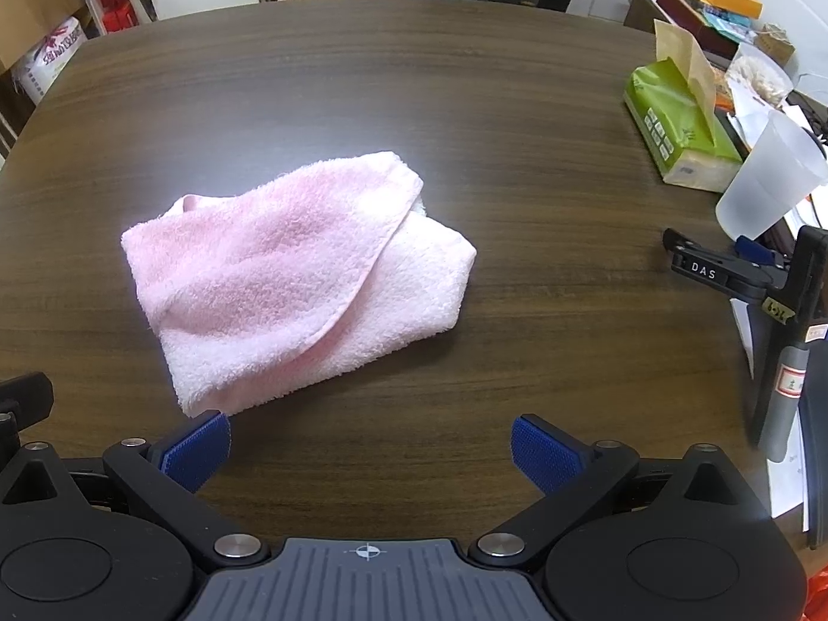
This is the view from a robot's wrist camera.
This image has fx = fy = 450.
width across the pink towel = 20.6 cm
